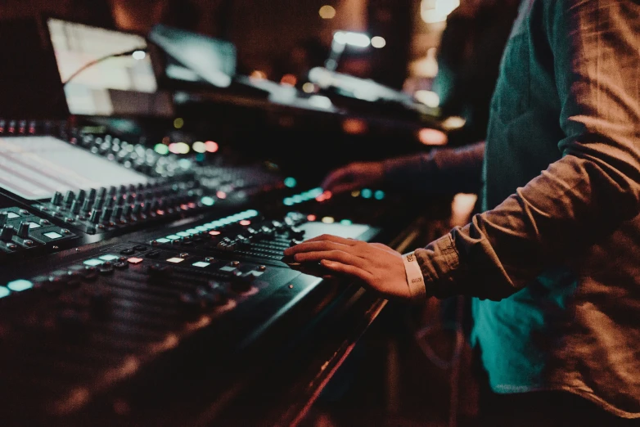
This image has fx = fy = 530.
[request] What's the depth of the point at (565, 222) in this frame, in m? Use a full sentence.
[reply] The distance between the lens and the point at (565, 222) is 0.73 metres.
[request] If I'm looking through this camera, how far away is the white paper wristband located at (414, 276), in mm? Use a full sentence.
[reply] Seen from the camera, the white paper wristband located at (414, 276) lies at a depth of 778 millimetres.
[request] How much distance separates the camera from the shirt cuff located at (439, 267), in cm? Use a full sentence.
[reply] Seen from the camera, the shirt cuff located at (439, 267) lies at a depth of 77 centimetres.
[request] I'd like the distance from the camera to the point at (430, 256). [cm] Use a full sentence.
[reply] Relative to the camera, the point at (430, 256) sits at a depth of 78 centimetres.
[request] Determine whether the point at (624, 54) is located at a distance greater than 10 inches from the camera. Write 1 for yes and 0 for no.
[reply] 1
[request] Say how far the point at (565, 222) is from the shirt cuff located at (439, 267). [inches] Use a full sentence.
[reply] The point at (565, 222) and the shirt cuff located at (439, 267) sit about 7 inches from each other.
